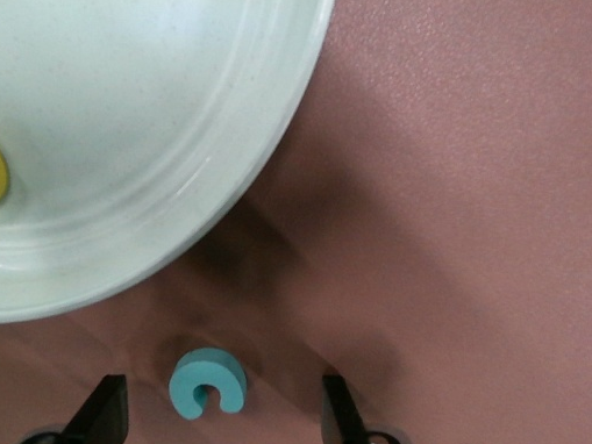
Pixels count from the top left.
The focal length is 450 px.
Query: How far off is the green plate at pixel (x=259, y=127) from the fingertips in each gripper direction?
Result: Should be 0.5 inches right, 3.5 inches up and 2.2 inches back.
